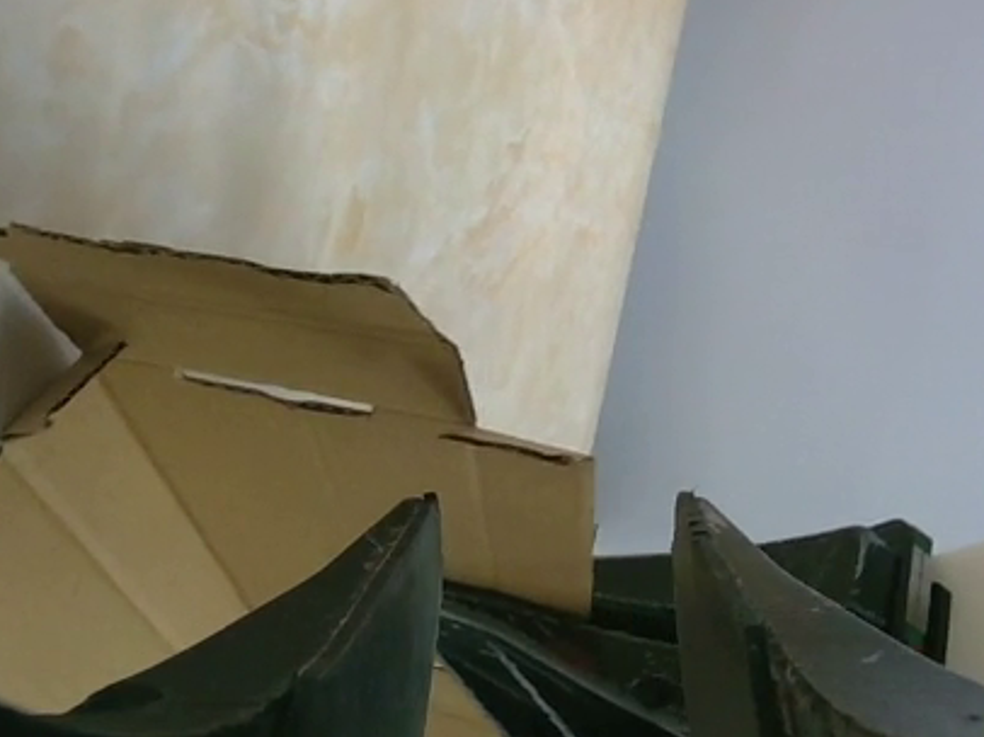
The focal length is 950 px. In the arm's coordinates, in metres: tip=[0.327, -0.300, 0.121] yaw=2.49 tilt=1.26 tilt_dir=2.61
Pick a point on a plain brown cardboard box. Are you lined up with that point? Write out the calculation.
Plain brown cardboard box: at (248, 410)
Going straight down, the gripper lands at: (11, 382)
Error right in the picture ≈ 0.016 m
Error up in the picture ≈ -0.011 m
Picture right, in the arm's axes = (cos(yaw), sin(yaw)) = (cos(2.49), sin(2.49)) = (-0.795, 0.606)
Picture up, in the arm's axes = (-sin(yaw), cos(yaw)) = (-0.606, -0.795)
Move = error right × picture right + error up × picture up = 0.016 × (-0.795, 0.606) + (-0.011) × (-0.606, -0.795) = (-0.006, 0.018) m
New position = tip + move = (0.327, -0.300) + (-0.006, 0.018) = (0.321, -0.282) m
Length of the move = √((-0.006)² + 0.018²) = 0.019 m
Lined up (within 0.02 m)? 0.019 < 0.02, so yes
